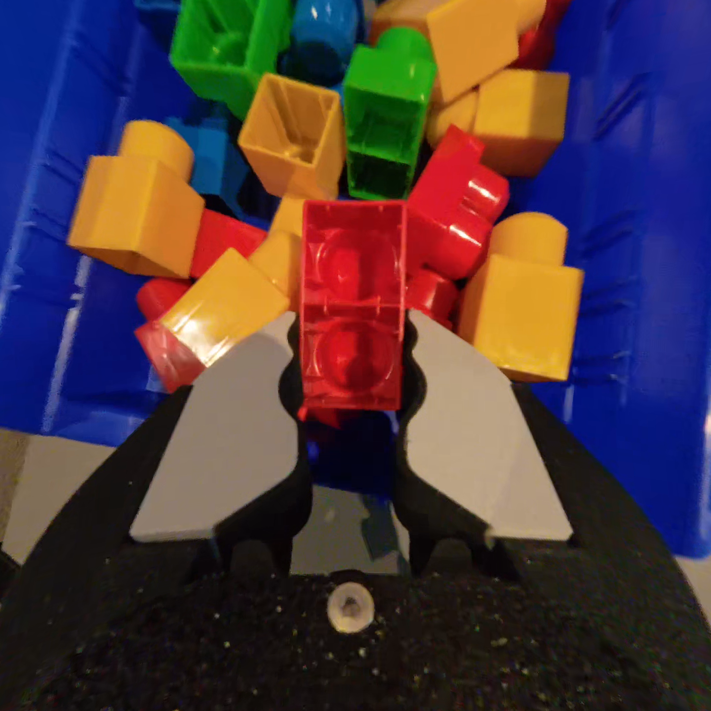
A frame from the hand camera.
1. The spot at (x=359, y=20) and the spot at (x=378, y=52): which one is nearer to the camera? Answer in a sentence.
Looking at the spot at (x=359, y=20) and the spot at (x=378, y=52), the camera sits closer to the spot at (x=378, y=52).
2. Which one is closer up, the spot at (x=178, y=687) or the spot at (x=19, y=267)? Answer in a sentence.
Between the spot at (x=178, y=687) and the spot at (x=19, y=267), the one that comes first in depth is the spot at (x=178, y=687).
3. Which object has the greater depth, the spot at (x=260, y=271) or the spot at (x=495, y=200)? Answer in a sentence.
Looking at the spot at (x=260, y=271) and the spot at (x=495, y=200), the one further back is the spot at (x=495, y=200).
